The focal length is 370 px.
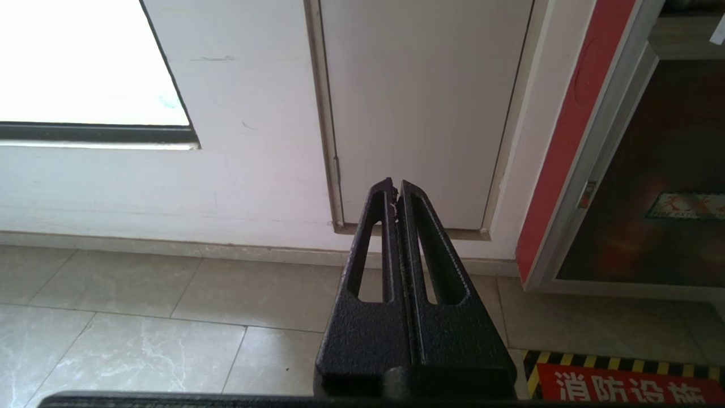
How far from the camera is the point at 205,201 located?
1343 millimetres

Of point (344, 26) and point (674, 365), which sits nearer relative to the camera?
point (344, 26)

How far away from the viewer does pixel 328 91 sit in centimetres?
104.3

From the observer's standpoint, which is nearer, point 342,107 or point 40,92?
point 342,107

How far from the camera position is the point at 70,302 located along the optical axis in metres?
1.43

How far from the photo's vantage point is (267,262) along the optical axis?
1.50 m

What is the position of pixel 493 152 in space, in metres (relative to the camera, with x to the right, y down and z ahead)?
(0.386, -0.164, 1.110)

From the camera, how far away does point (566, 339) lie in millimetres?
1205

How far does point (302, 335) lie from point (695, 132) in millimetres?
1195

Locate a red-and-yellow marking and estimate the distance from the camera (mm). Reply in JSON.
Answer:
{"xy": [623, 379], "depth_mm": 1106}

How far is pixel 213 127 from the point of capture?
44.30 inches

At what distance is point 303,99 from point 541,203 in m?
0.74

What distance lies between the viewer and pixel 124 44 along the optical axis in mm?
1066

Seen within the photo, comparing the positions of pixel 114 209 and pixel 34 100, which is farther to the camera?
pixel 114 209

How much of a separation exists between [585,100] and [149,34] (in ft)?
3.77

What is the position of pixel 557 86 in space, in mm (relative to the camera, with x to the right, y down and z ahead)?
(482, -302, 923)

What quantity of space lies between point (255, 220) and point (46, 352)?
85.0cm

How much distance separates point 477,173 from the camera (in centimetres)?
116.7
